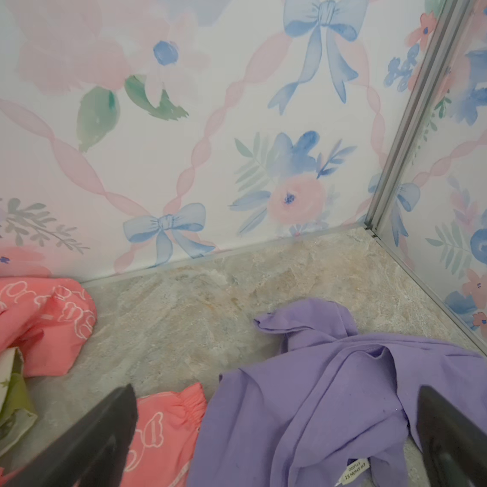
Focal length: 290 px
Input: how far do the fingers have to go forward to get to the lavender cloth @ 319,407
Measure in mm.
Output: 159 mm
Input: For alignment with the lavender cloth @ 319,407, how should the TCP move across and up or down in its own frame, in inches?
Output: 2.2 in right, then 9.3 in down
